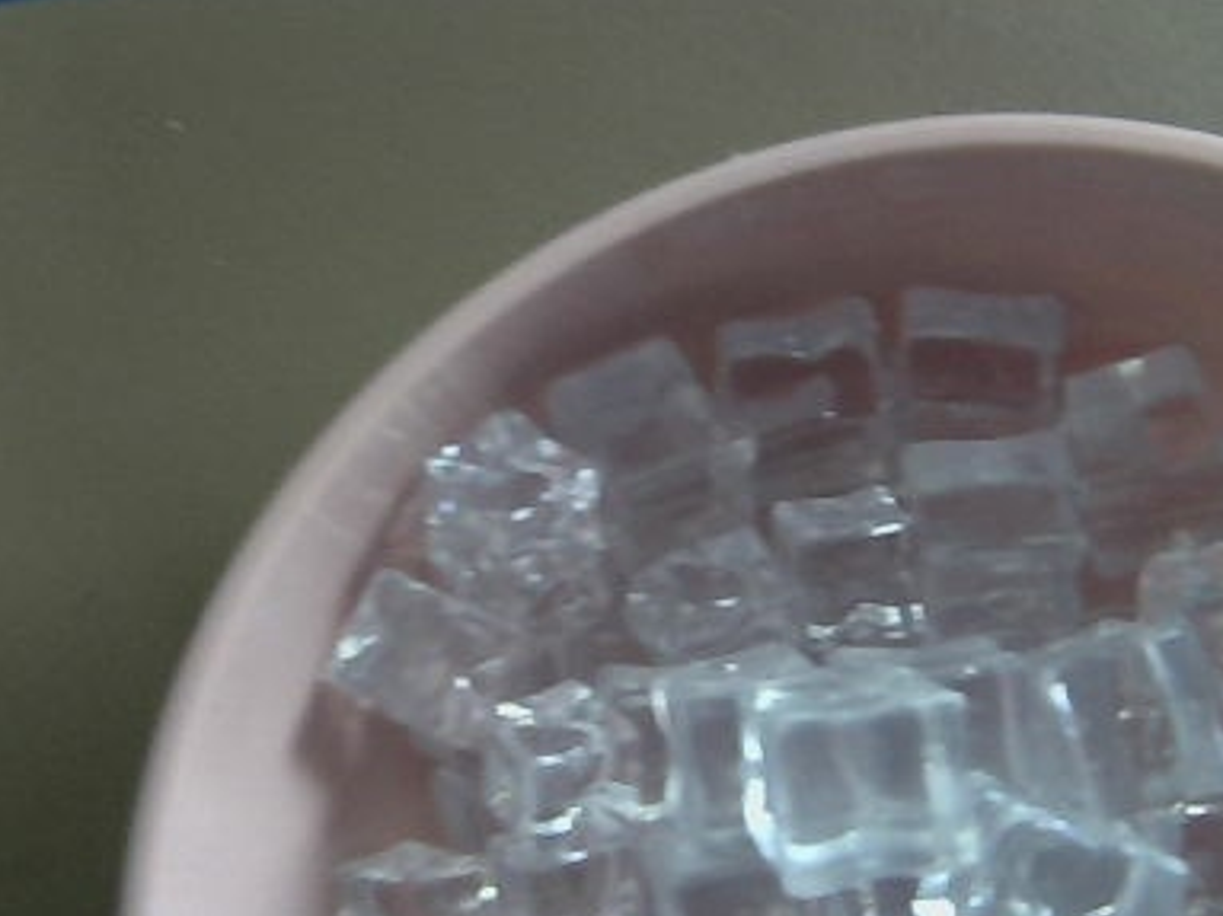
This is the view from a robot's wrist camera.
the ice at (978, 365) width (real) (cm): 2.2
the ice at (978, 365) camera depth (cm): 21.2
